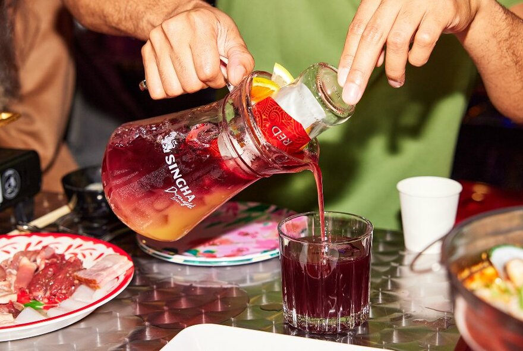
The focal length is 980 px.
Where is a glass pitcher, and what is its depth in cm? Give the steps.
Location: (191, 164)
Edges: (107, 196), (314, 139)
Apparent size = sqrt((314 - 107)^2 + (196 - 139)^2) = 215 px
True size: about 19.5 cm
Distance from the camera = focal length * true size / apparent size = 980 * 19.5 / 215 = 88.9 cm
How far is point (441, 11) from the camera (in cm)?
89.8
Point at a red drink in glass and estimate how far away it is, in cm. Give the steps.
Location: (325, 271)
Edges: (325, 213), (326, 332)
Apparent size = sqrt((326 - 325)^2 + (332 - 213)^2) = 119 px
True size: about 10.7 cm
Distance from the camera = focal length * true size / apparent size = 980 * 10.7 / 119 = 88.1 cm
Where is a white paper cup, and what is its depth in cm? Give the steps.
Location: (427, 210)
Edges: (419, 251), (434, 176)
Apparent size = sqrt((434 - 419)^2 + (251 - 176)^2) = 76 px
True size: about 8.0 cm
Distance from the camera = focal length * true size / apparent size = 980 * 8.0 / 76 = 103.2 cm
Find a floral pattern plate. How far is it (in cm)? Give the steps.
Location: (224, 237)
Edges: (145, 251), (293, 213)
Apparent size = sqrt((293 - 145)^2 + (251 - 213)^2) = 153 px
True size: about 16.9 cm
Distance from the camera = focal length * true size / apparent size = 980 * 16.9 / 153 = 108.2 cm
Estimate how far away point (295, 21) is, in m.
1.272
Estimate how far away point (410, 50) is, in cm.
90.8
